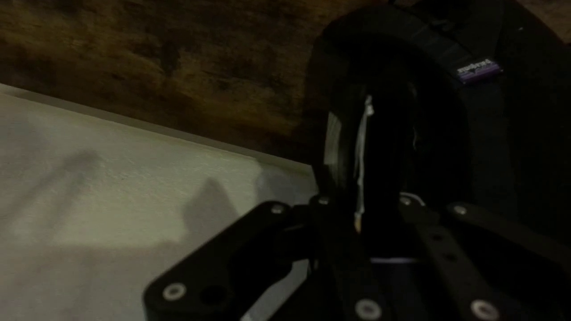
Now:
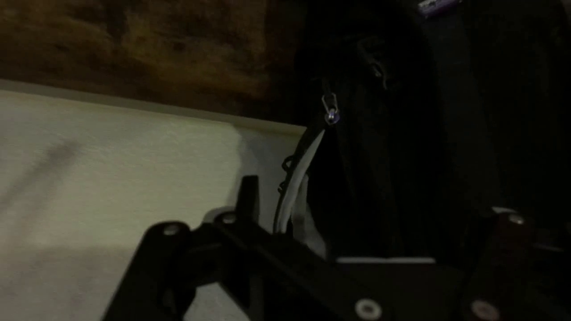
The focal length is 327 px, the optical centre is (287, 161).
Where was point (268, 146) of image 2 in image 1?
[296, 187]
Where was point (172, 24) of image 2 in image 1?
[220, 65]
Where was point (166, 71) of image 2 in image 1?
[209, 106]
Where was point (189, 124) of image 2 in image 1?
[223, 159]
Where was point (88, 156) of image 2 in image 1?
[127, 182]
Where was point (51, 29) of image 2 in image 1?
[110, 60]
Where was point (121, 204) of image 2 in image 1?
[152, 235]
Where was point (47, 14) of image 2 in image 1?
[110, 47]
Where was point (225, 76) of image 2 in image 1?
[263, 116]
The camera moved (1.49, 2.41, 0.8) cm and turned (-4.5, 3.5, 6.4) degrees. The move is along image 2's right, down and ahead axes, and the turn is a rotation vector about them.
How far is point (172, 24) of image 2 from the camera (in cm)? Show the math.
Same point in image 1: (220, 65)
Lens distortion: small
Without the rotation = (220, 65) rotated by (4.5, -3.5, -6.4) degrees = (185, 44)
Shift in y = 44 − 24 = 20 px
Pixels from centre = 44 − 161 = -117 px
Depth = (focal length × move down − pixels from centre × move ahead) / shift = (327 × 2.41 − (-117) × 0.8) / 20 = (788.07 − (-93.6)) / 20 = 881.67 / 20 = 44.1 cm
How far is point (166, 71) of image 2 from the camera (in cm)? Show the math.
Same point in image 1: (209, 106)
Lens distortion: small
Without the rotation = (209, 106) rotated by (4.5, -3.5, -6.4) degrees = (179, 89)
Shift in y = 89 − 71 = 18 px
Pixels from centre = 89 − 161 = -72 px
Depth = (focal length × move down − pixels from centre × move ahead) / shift = (327 × 2.41 − (-72) × 0.8) / 18 = (788.07 − (-57.6)) / 18 = 845.67 / 18 = 47.0 cm
